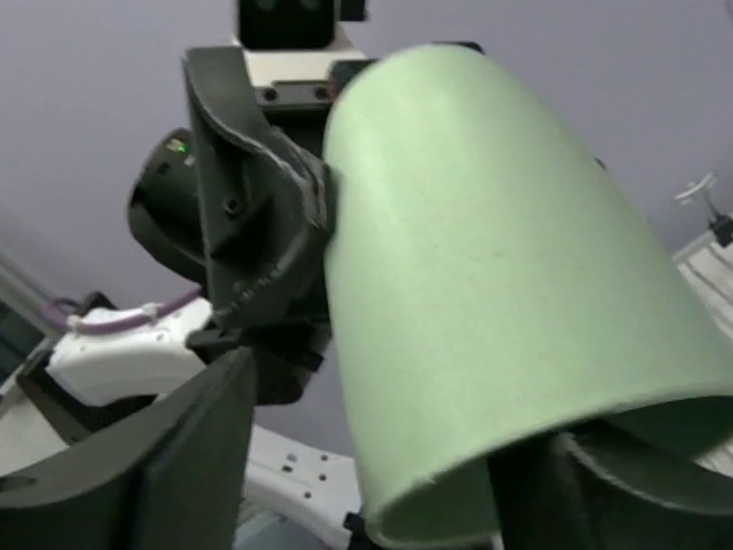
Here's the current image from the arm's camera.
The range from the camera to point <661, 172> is 69.7 cm.
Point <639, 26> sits 62.8 cm from the camera.
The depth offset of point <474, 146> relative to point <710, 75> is -52.2 cm.
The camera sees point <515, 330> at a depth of 10.3 cm.
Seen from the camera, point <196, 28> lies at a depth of 62.1 cm.
